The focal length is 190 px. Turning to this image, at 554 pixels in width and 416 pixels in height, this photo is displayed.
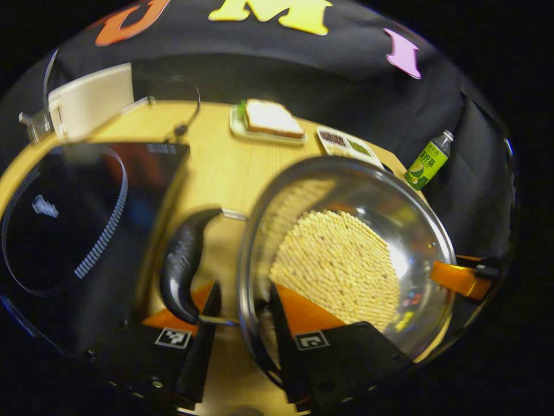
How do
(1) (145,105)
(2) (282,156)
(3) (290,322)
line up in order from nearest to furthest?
(3) (290,322) < (2) (282,156) < (1) (145,105)

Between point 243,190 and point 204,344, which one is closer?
point 204,344

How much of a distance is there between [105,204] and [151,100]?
1.572ft

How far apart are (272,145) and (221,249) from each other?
0.747ft

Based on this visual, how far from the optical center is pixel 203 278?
0.482 feet

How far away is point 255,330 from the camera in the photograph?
0.08 metres

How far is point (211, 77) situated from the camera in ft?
1.20

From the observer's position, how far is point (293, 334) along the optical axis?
0.224ft

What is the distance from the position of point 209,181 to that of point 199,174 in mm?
19

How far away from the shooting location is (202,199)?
0.20 m

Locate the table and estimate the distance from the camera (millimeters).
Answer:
[218, 167], 238 millimeters

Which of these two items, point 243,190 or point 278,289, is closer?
point 278,289

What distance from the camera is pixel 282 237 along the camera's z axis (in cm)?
17.9

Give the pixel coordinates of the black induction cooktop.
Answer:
[74, 219]

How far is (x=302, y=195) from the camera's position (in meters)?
0.19

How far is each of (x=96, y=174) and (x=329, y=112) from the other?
24.08 inches

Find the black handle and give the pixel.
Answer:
(181, 266)

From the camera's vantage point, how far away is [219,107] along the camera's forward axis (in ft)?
1.26

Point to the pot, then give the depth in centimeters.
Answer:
[345,254], 19.2 centimeters

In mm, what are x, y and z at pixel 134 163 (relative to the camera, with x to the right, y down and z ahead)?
(-147, -54, 145)

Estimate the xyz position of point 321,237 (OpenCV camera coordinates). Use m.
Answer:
(0.050, 0.037, 0.197)
